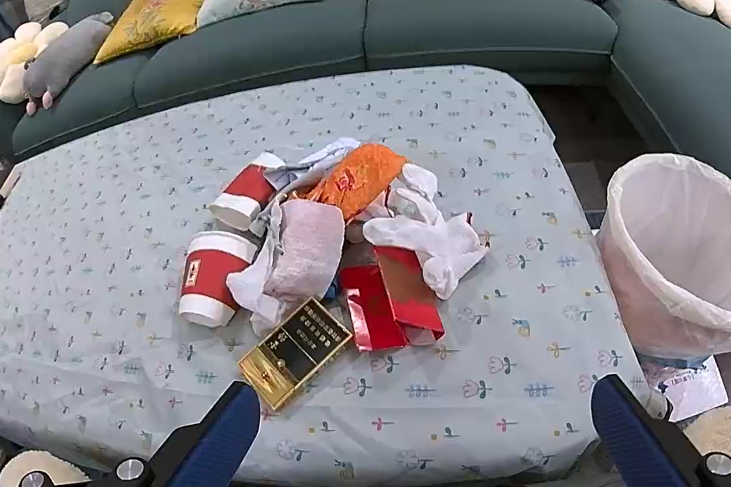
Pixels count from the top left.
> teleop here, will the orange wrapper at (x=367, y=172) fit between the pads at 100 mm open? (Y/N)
Y.
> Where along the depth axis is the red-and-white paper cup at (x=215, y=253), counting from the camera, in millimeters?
359 mm.
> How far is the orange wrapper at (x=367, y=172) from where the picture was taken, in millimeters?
361 mm.
